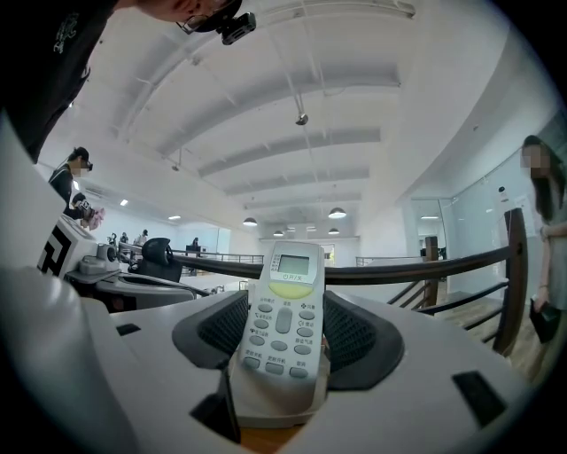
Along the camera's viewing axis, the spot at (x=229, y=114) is 2.06 metres out.
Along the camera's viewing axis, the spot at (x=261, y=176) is 4.57 metres out.
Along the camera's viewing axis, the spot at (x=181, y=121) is 2.09 metres out.
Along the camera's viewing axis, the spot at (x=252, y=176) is 4.52 metres out.
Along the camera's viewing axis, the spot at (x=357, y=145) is 2.89 metres out.
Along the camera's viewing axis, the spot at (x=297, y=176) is 4.49 metres out.
